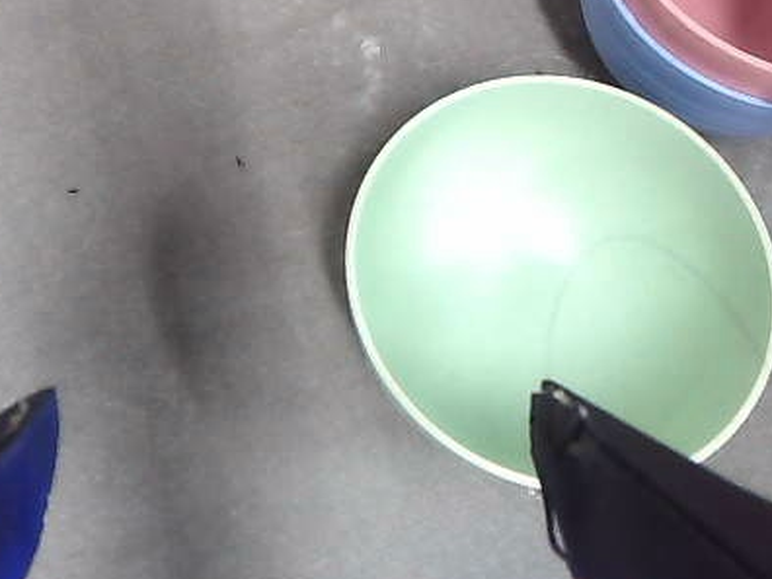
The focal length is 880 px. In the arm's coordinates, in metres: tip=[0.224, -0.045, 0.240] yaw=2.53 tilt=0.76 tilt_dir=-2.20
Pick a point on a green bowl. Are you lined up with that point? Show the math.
Green bowl: at (548, 229)
Going straight down, the gripper lands at: (290, 556)
Error right in the picture ≈ 0.108 m
Error up in the picture ≈ 0.127 m
Picture right, in the arm's axes = (cos(yaw), sin(yaw)) = (cos(2.53), sin(2.53)) = (-0.819, 0.574)
Picture up, in the arm's axes = (-sin(yaw), cos(yaw)) = (-0.574, -0.819)
Move = error right × picture right + error up × picture up = 0.108 × (-0.819, 0.574) + 0.127 × (-0.574, -0.819) = (-0.161, -0.042) m
Target = tip + move = (0.224, -0.045) + (-0.161, -0.042) = (0.063, -0.087) m
Length of the move = √((-0.161)² + (-0.042)²) = 0.166 m
Lined up (within 0.02 m)? 0.166 ≥ 0.02, so no
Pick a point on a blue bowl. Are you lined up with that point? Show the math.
Blue bowl: at (640, 63)
Going straight down, the gripper lands at: (290, 556)
Error right in the picture ≈ 0.140 m
Error up in the picture ≈ 0.182 m
Picture right, in the arm's axes = (cos(yaw), sin(yaw)) = (cos(2.53), sin(2.53)) = (-0.819, 0.574)
Picture up, in the arm's axes = (-sin(yaw), cos(yaw)) = (-0.574, -0.819)
Move = error right × picture right + error up × picture up = 0.140 × (-0.819, 0.574) + 0.182 × (-0.574, -0.819) = (-0.219, -0.069) m
Target = tip + move = (0.224, -0.045) + (-0.219, -0.069) = (0.005, -0.114) m
Length of the move = √((-0.219)² + (-0.069)²) = 0.230 m
Lined up (within 0.02 m)? 0.230 ≥ 0.02, so no
